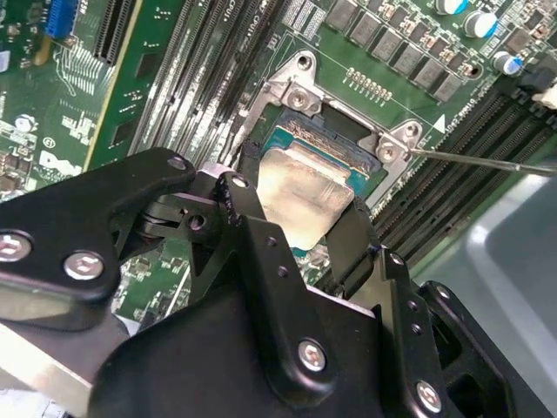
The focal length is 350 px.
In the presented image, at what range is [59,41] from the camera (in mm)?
134

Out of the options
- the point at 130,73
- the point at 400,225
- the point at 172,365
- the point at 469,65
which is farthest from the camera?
the point at 400,225

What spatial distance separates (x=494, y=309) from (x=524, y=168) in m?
0.076

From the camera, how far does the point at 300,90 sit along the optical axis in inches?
5.39

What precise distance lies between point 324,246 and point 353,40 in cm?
10.1

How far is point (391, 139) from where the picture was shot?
5.88 inches

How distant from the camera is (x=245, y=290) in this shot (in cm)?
7.6

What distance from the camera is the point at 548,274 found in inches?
5.50

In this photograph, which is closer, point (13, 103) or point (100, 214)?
point (100, 214)

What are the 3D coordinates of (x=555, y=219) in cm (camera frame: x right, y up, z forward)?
(12.0, -0.5, 14.7)

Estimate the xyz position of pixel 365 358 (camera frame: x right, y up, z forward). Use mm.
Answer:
(20, -34, 77)

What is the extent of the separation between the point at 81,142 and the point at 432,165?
0.162 m

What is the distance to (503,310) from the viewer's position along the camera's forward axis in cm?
14.8

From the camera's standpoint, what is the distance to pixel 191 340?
2.39 inches

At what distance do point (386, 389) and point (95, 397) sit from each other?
0.053m

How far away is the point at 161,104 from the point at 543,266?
174mm

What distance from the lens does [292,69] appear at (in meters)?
0.137

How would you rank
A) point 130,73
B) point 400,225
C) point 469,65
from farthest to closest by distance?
point 400,225 > point 469,65 > point 130,73

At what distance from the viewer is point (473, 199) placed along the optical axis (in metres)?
0.170

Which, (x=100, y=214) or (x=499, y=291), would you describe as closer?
(x=100, y=214)

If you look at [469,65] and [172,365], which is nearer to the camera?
[172,365]

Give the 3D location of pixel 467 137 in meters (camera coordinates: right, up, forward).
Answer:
(0.085, 0.031, 0.152)

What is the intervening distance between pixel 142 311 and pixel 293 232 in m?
0.127
